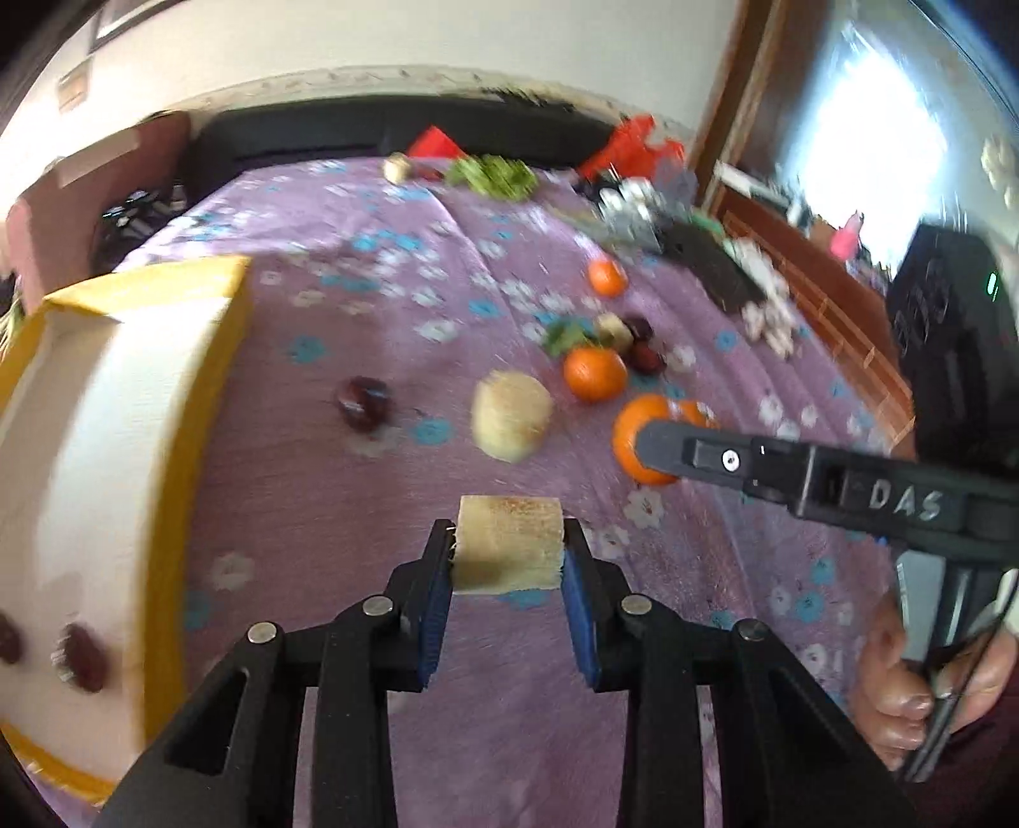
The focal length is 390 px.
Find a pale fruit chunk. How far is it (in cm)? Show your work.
Location: (507, 539)
Endpoints: (506, 591), (509, 496)
Apparent size = √((509 − 506)² + (591 − 496)²) = 95 px
Physical size ≈ 2.9 cm
Distance = focal length × physical size / apparent size = 390 × 2.9 / 95 = 11.9 cm
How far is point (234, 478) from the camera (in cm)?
15.3
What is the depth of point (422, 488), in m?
0.174
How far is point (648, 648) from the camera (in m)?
0.062
